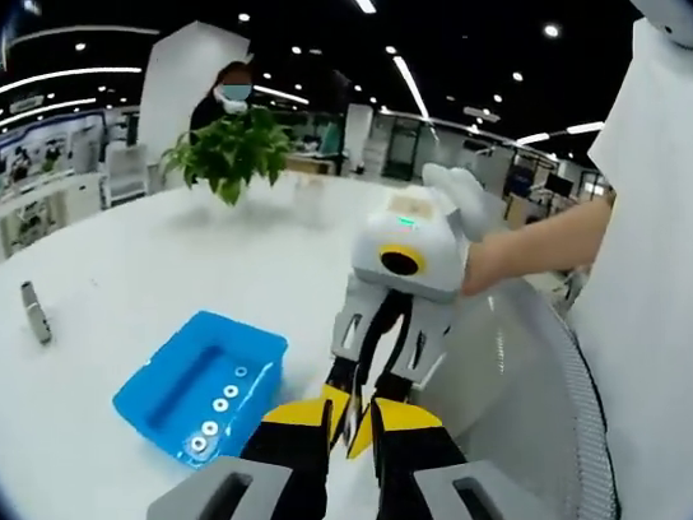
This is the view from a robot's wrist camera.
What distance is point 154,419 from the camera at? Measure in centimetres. 18.1 centimetres, roughly.
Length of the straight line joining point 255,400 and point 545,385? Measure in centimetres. roughly 26.2 centimetres
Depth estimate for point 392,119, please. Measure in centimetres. Roughly 506.7 centimetres from the viewpoint.
